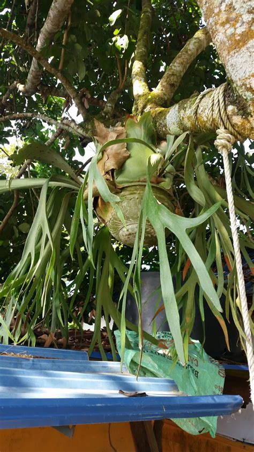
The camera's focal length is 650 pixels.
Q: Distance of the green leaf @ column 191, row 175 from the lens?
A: It's about 2040 mm away.
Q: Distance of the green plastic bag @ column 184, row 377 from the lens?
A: It's about 2295 mm away.
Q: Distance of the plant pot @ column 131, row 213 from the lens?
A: It's about 2070 mm away.
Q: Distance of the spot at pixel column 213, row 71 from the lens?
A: It's about 3307 mm away.
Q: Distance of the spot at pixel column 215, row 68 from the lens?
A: It's about 3303 mm away.
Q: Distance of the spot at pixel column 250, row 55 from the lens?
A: It's about 1594 mm away.
